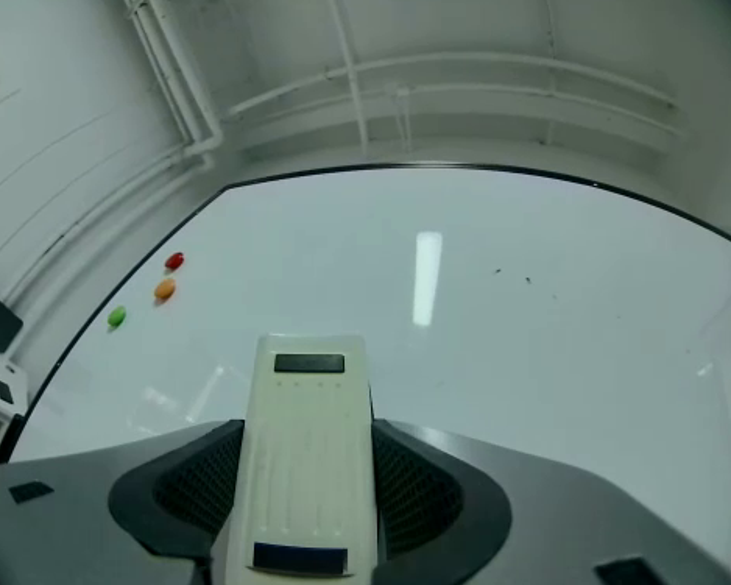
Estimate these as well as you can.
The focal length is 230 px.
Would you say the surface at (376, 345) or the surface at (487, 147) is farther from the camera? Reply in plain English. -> The surface at (487, 147), by depth.
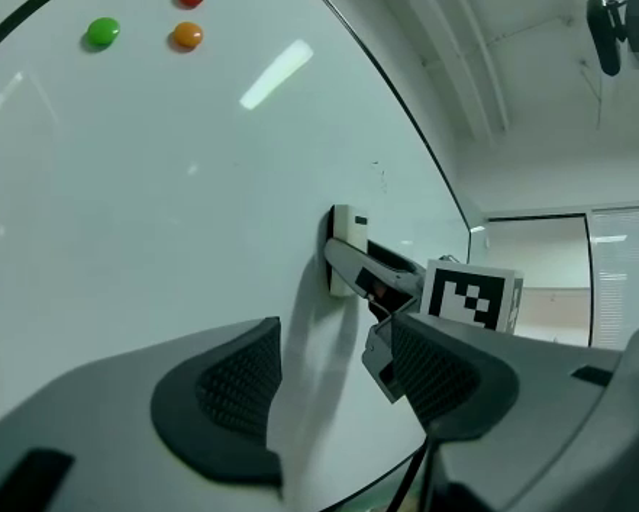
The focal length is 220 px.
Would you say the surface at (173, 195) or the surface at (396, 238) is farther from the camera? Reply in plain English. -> The surface at (396, 238), by depth.
